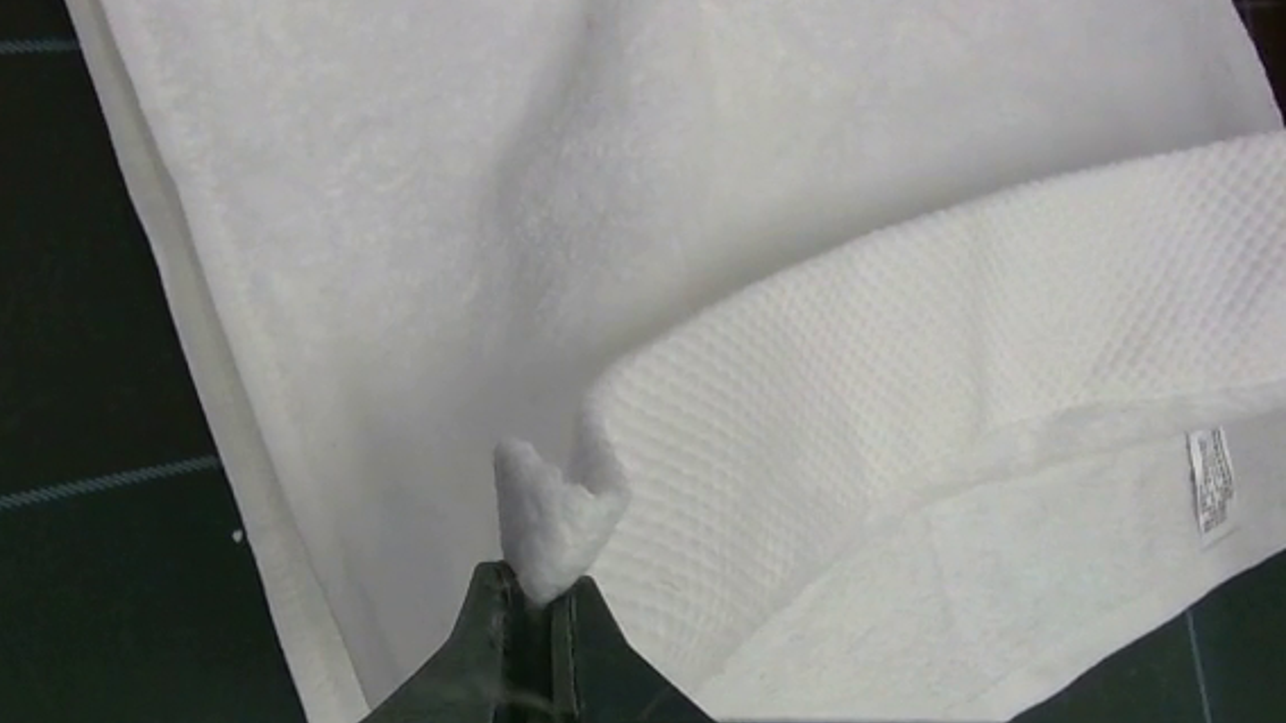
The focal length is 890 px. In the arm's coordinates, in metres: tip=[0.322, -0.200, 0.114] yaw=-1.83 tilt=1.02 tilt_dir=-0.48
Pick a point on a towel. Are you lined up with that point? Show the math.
Towel: pixel (835, 275)
Spot straight below the gripper: (431, 594)
Gap right in the image ≈ 0.085 m
Gap up in the image ≈ 0.076 m
Image right, in the arm's axes = (cos(yaw), sin(yaw)) = (cos(-1.83), sin(-1.83)) = (-0.256, -0.967)
Image up, in the arm's axes = (-sin(yaw), cos(yaw)) = (0.967, -0.256)
Move = gap right · image right + gap up · image up = 0.085 · (-0.256, -0.967) + 0.076 · (0.967, -0.256) = (0.052, -0.102) m
Goal = tip + move = (0.322, -0.200) + (0.052, -0.102) = (0.374, -0.302) m
Distance to move = √(0.052² + (-0.102)²) = 0.114 m
Lined up (within 0.02 m)? 0.114 ≥ 0.02, so no
